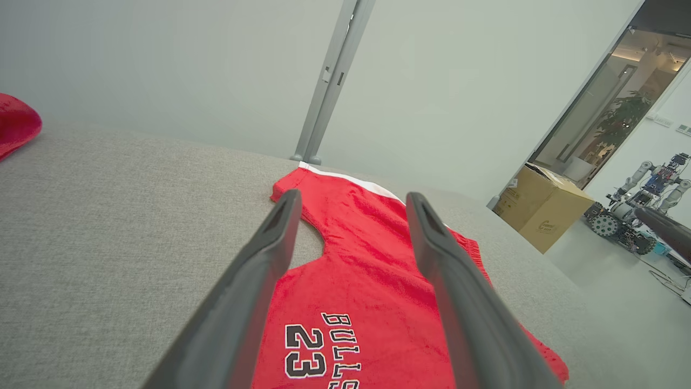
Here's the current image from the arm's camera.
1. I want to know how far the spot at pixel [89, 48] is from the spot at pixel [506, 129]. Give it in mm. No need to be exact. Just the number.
1077
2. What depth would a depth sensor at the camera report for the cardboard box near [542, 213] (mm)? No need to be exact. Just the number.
972
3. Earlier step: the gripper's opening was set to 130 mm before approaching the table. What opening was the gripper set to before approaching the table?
It was set to 130 mm.
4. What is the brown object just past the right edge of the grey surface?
A cardboard box.
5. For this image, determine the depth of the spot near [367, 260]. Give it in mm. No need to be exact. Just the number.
265
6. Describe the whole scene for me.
A red Bulls jersey with the number 23 lies on a grey surface in front of the gripper, and part of another red item shows at the left edge. Behind the surface is a pale panel with a grey metal post. On the right there is a cardboard box, a wheeled robot and a doorway with a plant beyond it.
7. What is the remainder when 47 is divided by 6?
5
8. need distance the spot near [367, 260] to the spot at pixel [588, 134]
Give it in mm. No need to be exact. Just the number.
3663
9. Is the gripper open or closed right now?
The gripper is open.
